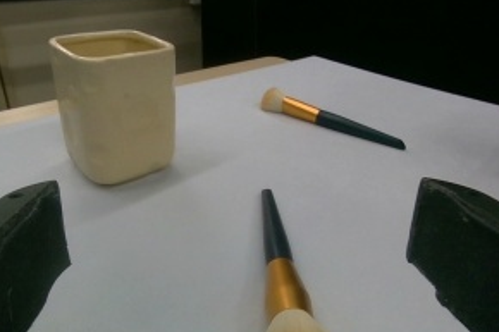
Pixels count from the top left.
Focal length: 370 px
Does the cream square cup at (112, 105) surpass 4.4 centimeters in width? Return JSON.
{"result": true}
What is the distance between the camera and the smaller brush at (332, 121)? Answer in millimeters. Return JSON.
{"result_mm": 422}
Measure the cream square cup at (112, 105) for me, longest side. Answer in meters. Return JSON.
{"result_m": 0.133}
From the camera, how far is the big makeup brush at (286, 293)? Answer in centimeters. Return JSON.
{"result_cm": 19.3}
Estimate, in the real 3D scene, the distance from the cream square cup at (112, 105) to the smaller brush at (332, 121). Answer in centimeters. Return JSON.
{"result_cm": 26.1}
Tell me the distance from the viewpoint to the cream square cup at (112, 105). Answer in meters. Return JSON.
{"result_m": 0.273}
